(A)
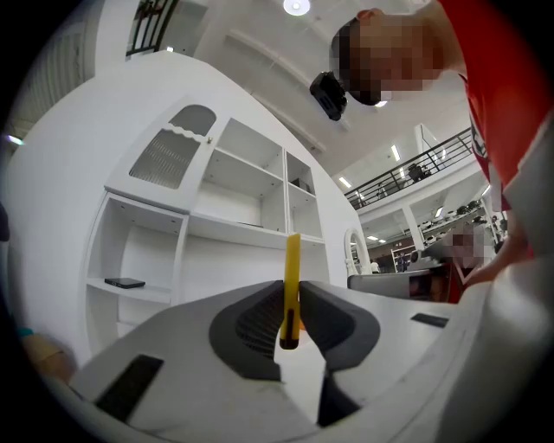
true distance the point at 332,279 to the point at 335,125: 4.99 m
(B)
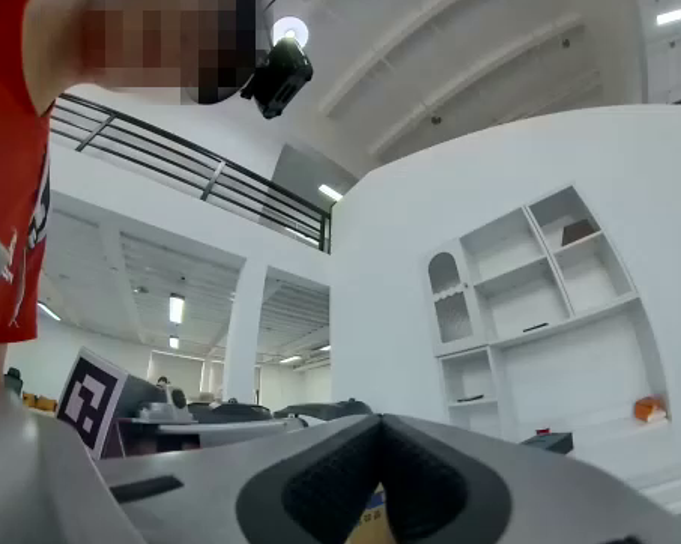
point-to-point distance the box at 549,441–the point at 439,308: 0.80 m
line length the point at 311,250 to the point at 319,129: 2.77 m
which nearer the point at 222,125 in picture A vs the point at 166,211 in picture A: the point at 166,211 in picture A
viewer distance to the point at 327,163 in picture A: 4.72 m
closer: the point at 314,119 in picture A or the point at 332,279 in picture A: the point at 332,279 in picture A
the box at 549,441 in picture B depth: 0.45 m
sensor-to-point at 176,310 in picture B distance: 2.89 m
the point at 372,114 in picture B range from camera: 4.11 m
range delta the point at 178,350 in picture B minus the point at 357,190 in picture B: 2.16 m
